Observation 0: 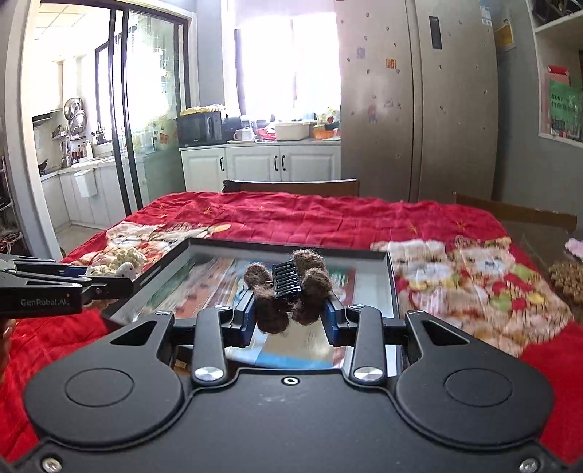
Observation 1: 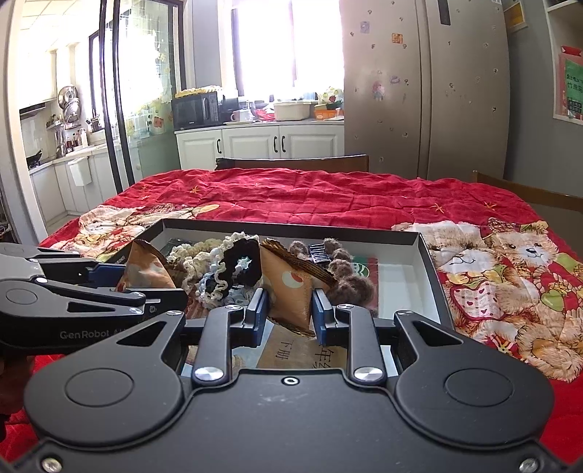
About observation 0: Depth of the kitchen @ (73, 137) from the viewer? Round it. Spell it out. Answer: Two hundred seventy-four centimetres
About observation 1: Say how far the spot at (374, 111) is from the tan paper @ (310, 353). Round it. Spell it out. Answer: One hundred twenty-nine centimetres
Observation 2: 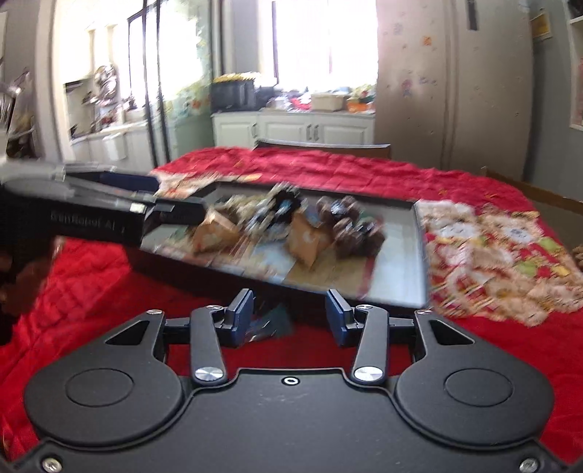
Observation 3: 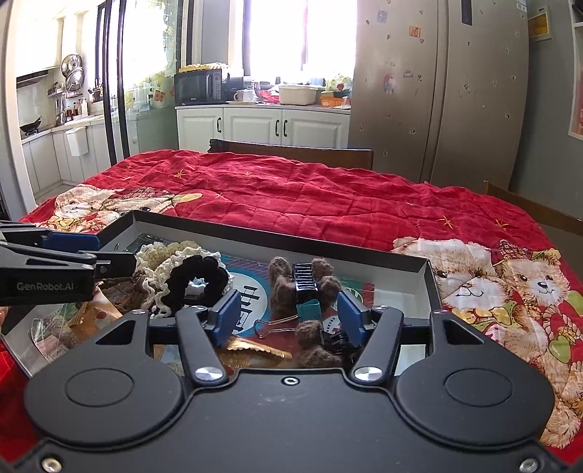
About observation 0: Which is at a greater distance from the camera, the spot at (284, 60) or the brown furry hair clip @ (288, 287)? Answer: The spot at (284, 60)
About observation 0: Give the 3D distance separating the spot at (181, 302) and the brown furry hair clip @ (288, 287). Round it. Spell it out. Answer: Twenty-five centimetres
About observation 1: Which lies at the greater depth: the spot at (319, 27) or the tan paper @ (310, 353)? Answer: The spot at (319, 27)
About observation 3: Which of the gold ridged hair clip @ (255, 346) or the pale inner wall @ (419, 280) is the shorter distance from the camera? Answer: The gold ridged hair clip
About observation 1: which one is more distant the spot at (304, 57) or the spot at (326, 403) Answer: The spot at (304, 57)
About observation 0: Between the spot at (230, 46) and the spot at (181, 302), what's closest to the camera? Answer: The spot at (181, 302)
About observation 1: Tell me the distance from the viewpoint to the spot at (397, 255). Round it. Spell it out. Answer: Twenty-seven centimetres
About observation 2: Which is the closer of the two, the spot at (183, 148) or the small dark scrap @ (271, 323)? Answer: The small dark scrap @ (271, 323)
